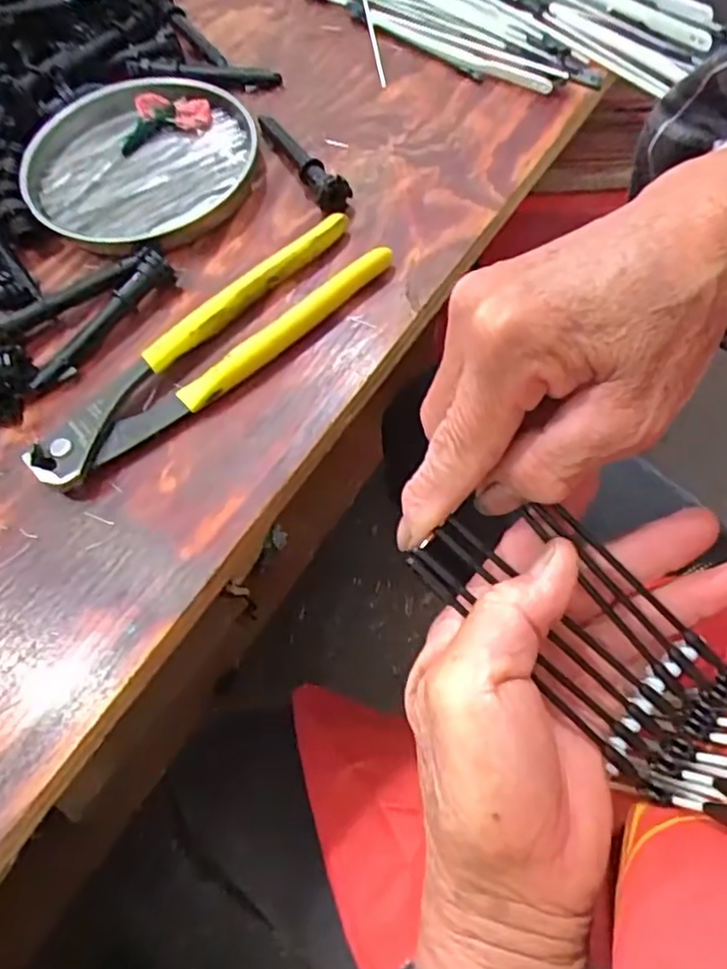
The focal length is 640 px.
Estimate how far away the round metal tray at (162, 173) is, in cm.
38.2
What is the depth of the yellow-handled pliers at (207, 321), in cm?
32.5
